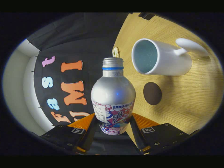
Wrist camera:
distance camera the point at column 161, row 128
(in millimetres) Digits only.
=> 60
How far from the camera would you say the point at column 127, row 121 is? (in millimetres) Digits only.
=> 110
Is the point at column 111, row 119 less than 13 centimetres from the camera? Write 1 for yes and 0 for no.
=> 1
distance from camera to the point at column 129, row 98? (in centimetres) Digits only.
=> 9.0
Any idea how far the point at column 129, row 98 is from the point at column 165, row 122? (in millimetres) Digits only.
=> 137
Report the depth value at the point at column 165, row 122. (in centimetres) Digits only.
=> 12.4
